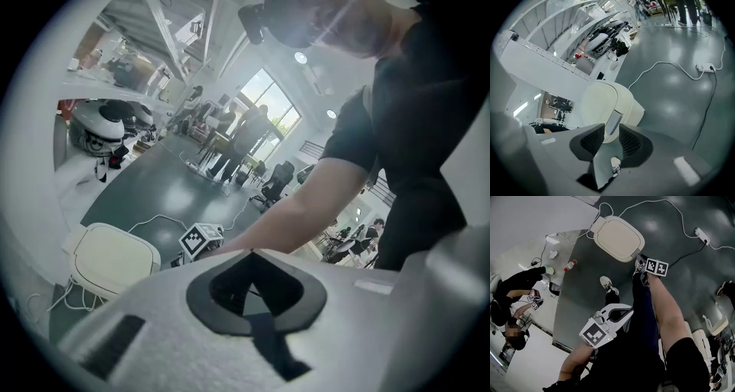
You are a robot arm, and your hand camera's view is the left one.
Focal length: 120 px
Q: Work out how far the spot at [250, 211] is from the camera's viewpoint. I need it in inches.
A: Roughly 76.8in.
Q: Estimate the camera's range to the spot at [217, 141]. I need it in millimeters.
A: Roughly 2076mm.
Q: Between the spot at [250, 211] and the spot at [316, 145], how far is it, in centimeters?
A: Roughly 516.3cm.
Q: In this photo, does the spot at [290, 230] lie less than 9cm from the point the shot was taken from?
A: No.
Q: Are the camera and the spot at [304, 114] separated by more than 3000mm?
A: Yes.
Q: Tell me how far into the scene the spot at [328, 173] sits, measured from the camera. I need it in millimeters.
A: Roughly 201mm.
